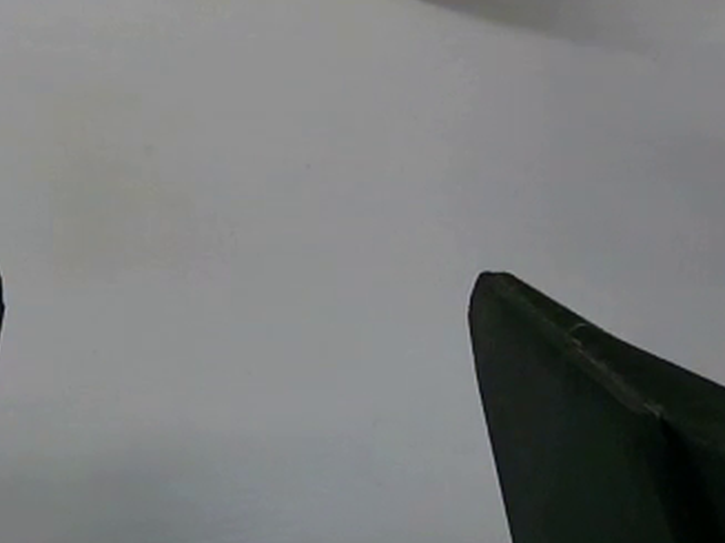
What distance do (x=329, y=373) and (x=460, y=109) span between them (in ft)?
0.529

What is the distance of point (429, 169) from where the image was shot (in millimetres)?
443

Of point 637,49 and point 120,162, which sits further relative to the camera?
point 637,49

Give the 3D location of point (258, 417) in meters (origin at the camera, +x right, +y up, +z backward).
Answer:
(-0.044, -0.061, -0.371)

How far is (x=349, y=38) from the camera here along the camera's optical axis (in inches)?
17.01

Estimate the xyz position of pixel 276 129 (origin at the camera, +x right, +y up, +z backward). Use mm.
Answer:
(-40, 66, -400)

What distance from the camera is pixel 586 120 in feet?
1.675

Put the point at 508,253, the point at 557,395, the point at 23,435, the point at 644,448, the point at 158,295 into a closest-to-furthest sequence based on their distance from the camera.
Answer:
the point at 644,448, the point at 557,395, the point at 23,435, the point at 158,295, the point at 508,253

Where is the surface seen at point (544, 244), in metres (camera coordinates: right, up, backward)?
(0.095, 0.015, -0.475)

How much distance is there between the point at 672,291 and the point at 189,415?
0.986 ft

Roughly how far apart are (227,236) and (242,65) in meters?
0.083

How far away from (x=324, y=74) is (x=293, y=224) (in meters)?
0.080

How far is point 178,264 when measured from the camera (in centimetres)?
36.3

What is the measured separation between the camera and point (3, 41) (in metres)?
0.339

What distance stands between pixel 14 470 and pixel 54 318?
2.29 inches

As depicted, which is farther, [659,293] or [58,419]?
[659,293]

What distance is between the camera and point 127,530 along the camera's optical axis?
1.098 feet

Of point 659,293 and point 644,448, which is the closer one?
point 644,448

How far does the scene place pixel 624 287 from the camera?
19.72 inches

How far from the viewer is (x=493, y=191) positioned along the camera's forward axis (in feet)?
1.517

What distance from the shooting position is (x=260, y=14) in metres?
0.407

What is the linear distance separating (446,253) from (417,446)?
94 millimetres

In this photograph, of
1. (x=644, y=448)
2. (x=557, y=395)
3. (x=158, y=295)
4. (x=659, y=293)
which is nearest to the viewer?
(x=644, y=448)
